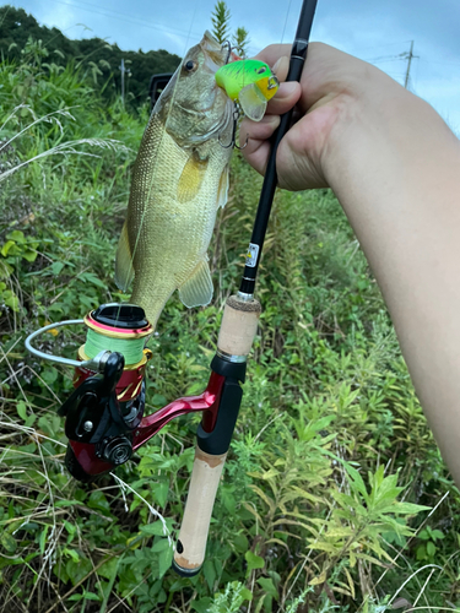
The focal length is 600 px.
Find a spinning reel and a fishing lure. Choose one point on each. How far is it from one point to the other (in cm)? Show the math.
Spinning reel: at (114, 391), depth ~ 38.7 cm
Fishing lure: at (248, 85), depth ~ 38.3 cm
Difference across the image ~ 21.3 cm
Depth difference = 38.7 - 38.3 = 0.4 cm
Distance = sqrt(difference across the image**2 + depth difference**2) = sqrt(21.3**2 + 0.4**2) = 21.3 cm
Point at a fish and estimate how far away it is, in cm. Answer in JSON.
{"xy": [179, 188], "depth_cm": 46.7}
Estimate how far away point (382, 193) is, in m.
0.38
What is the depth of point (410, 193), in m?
0.36
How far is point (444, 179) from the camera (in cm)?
35.6
